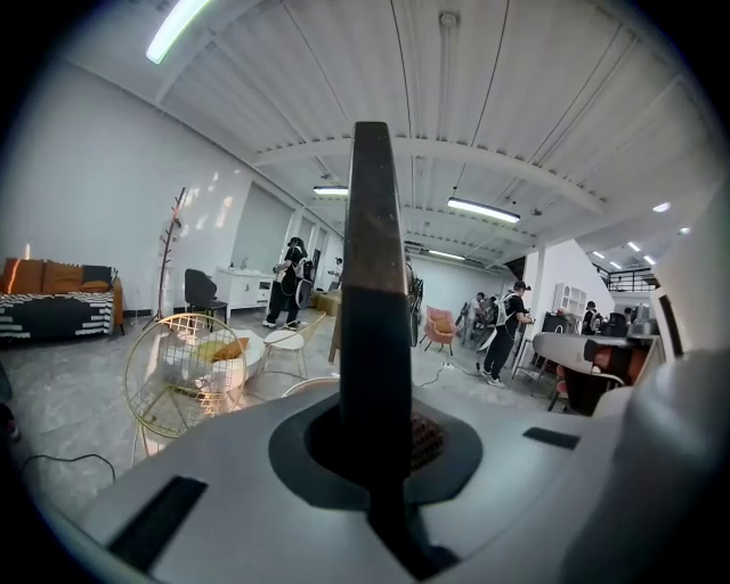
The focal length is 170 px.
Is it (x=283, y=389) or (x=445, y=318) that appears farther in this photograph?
(x=445, y=318)

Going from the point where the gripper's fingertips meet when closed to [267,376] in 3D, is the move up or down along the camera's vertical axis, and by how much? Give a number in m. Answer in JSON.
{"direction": "down", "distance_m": 0.732}

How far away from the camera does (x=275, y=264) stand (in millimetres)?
3983

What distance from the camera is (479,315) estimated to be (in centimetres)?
367.0

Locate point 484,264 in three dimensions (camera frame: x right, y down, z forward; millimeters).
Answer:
(3434, -855, 4388)

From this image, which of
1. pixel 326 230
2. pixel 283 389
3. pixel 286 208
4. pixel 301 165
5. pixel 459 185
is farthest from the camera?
pixel 326 230

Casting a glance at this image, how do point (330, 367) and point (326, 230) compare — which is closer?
point (330, 367)

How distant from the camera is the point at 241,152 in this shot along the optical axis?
6.730 feet

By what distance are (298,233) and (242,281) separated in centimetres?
219.6

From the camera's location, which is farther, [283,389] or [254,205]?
[254,205]

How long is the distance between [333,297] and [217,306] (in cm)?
299.8

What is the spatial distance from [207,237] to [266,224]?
1.43 meters

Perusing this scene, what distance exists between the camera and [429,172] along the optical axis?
2.16m

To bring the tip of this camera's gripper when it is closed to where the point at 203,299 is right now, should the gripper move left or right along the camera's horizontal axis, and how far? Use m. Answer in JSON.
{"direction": "left", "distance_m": 1.780}

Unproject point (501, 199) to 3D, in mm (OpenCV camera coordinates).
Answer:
(2144, -1494, 2108)

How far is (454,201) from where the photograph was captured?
7.249 feet

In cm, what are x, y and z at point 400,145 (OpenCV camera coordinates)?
(42.1, -175.0, 164.9)

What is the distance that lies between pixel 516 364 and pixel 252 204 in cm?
593.5

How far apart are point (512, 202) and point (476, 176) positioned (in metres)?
0.83

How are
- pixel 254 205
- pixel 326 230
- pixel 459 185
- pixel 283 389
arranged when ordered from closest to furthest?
1. pixel 283 389
2. pixel 459 185
3. pixel 254 205
4. pixel 326 230

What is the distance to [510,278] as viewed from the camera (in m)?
4.22

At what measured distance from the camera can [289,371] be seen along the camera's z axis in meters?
1.61

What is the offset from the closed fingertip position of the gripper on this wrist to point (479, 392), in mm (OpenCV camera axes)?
(1459, 1224, 1692)

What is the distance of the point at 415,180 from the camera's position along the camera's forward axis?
8.045 ft

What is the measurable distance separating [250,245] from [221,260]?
29.42 inches

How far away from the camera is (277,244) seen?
389.9cm

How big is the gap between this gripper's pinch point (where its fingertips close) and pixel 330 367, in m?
1.99
